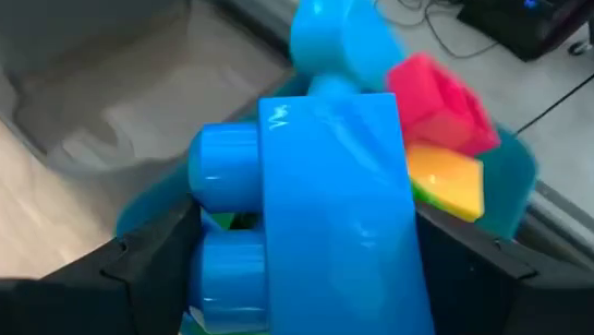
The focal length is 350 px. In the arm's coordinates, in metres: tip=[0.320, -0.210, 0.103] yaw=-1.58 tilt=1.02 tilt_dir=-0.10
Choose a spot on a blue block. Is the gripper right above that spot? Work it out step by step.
Blue block: at (337, 204)
Spot straight below the gripper: (291, 205)
Gap right in the picture ≈ 0.006 m
Gap up in the picture ≈ -0.011 m
Picture right, in the arm's axes = (cos(yaw), sin(yaw)) = (cos(-1.58), sin(-1.58)) = (-0.009, -1.000)
Picture up, in the arm's axes = (-sin(yaw), cos(yaw)) = (1.000, -0.009)
Move = gap right × picture right + gap up × picture up = 0.006 × (-0.009, -1.000) + (-0.011) × (1.000, -0.009) = (-0.011, -0.006) m
Target = tip + move = (0.320, -0.210) + (-0.011, -0.006) = (0.309, -0.216) m
Length of the move = √((-0.011)² + (-0.006)²) = 0.013 m
Lined up (within 0.02 m)? 0.013 < 0.02, so yes
